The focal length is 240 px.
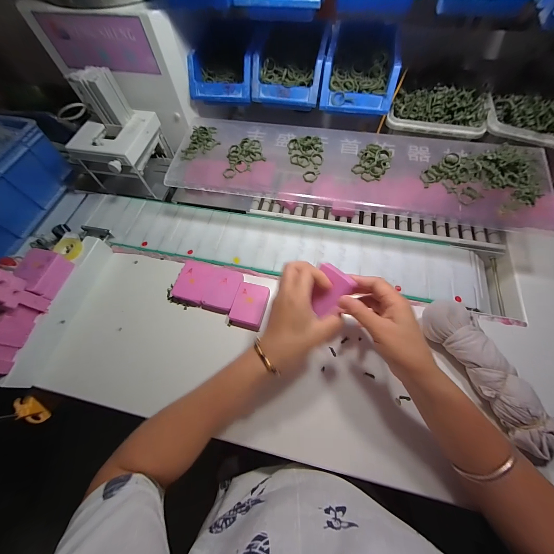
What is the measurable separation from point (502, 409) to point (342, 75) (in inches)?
22.30

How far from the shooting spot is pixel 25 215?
49.3 centimetres

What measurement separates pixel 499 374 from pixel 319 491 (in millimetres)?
270

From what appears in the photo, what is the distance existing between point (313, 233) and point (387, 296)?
0.216 m

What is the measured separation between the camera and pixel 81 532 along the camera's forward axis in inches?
7.81

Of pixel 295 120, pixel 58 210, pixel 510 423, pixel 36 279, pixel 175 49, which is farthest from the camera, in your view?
pixel 295 120

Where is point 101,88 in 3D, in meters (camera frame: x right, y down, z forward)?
(-0.299, -0.320, 0.416)

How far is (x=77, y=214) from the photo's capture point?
0.516 metres

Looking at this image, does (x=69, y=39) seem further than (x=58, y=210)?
No

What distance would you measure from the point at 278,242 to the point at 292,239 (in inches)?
1.05

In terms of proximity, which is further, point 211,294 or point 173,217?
point 173,217

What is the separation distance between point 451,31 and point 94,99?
0.651 meters

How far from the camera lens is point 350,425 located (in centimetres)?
34.0

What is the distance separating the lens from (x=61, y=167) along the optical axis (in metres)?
0.539

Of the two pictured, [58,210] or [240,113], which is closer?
[58,210]

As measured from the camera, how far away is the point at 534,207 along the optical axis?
358 mm

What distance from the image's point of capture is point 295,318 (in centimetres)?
29.0

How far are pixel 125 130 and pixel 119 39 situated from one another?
0.132 m

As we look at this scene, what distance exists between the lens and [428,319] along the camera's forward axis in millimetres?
358

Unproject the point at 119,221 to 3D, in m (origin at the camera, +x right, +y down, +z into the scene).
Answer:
(-0.324, -0.115, 0.502)

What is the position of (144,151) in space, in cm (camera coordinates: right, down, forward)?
(-26.0, -24.7, 48.1)

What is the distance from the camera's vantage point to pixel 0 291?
1.036 feet

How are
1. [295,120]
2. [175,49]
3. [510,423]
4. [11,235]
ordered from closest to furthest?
[510,423]
[175,49]
[11,235]
[295,120]
